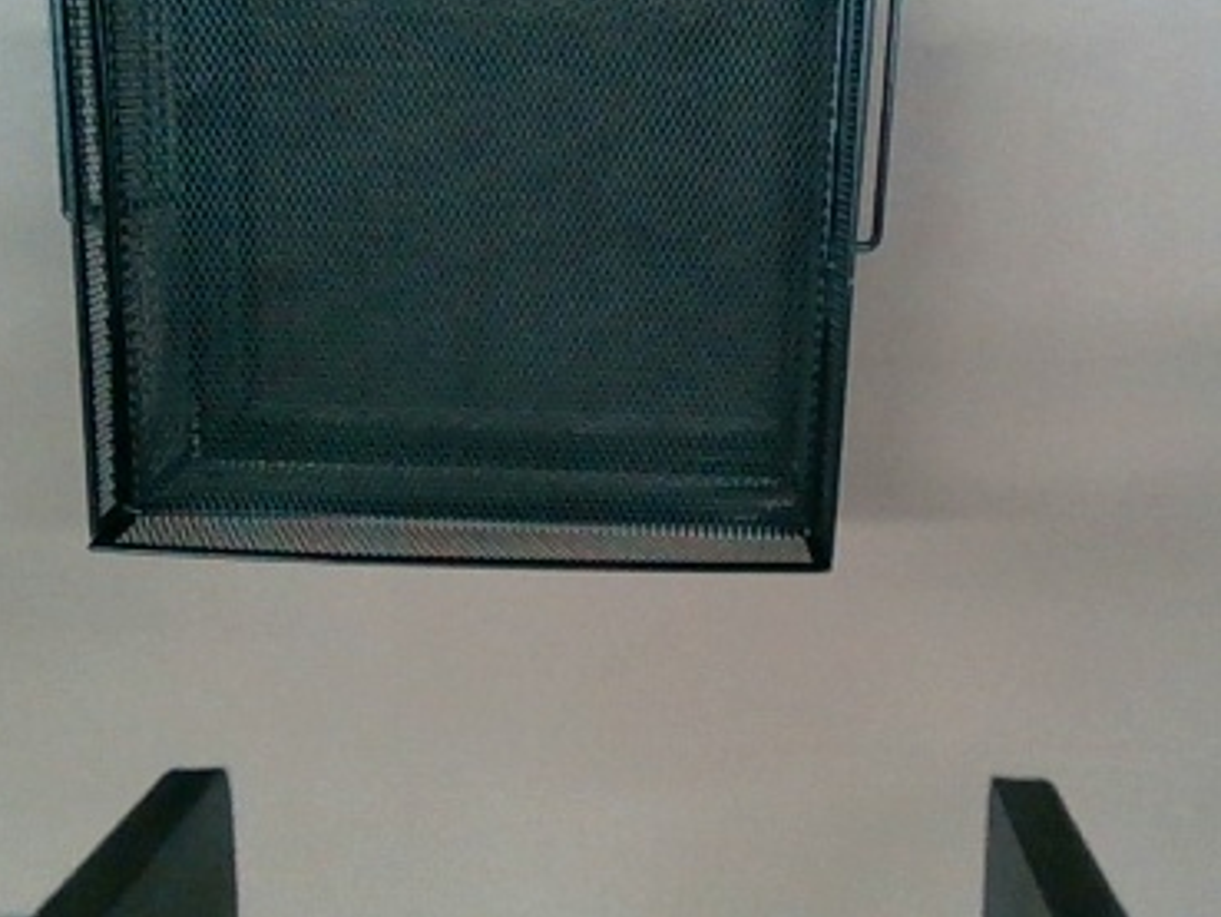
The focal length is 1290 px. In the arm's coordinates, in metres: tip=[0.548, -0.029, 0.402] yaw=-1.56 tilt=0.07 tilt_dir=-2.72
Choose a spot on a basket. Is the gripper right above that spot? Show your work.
Basket: pixel (408, 196)
Spot straight below the gripper: (645, 319)
Error right in the image ≈ -0.096 m
Error up in the image ≈ 0.053 m
Image right, in the arm's axes = (cos(yaw), sin(yaw)) = (cos(-1.56), sin(-1.56)) = (0.011, -1.000)
Image up, in the arm's axes = (-sin(yaw), cos(yaw)) = (1.000, 0.011)
Move = error right · image right + error up · image up = -0.096 · (0.011, -1.000) + 0.053 · (1.000, 0.011) = (0.052, 0.097) m
Target = tip + move = (0.548, -0.029) + (0.052, 0.097) = (0.600, 0.068) m
Distance to move = √(0.052² + 0.097²) = 0.110 m
Lined up (within 0.02 m)? 0.110 ≥ 0.02, so no
